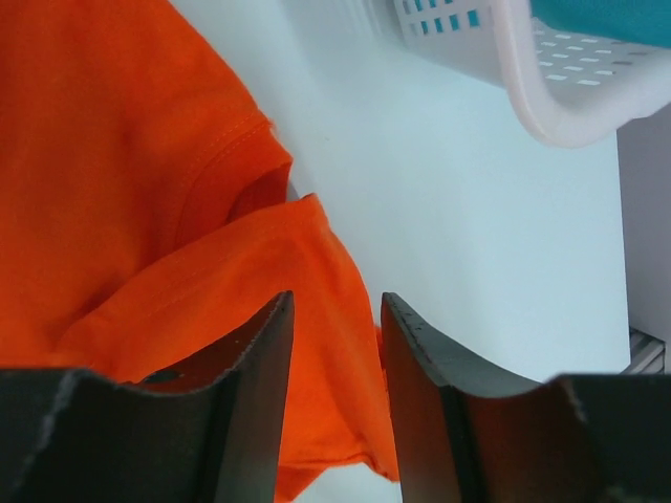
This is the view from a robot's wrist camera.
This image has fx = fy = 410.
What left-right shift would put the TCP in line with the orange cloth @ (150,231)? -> left 0.084 meters
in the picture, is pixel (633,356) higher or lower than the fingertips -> lower
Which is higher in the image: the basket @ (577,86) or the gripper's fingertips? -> the basket @ (577,86)
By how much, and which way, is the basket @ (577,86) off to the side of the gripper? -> right 0.095 meters
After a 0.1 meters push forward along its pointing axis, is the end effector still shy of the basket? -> no
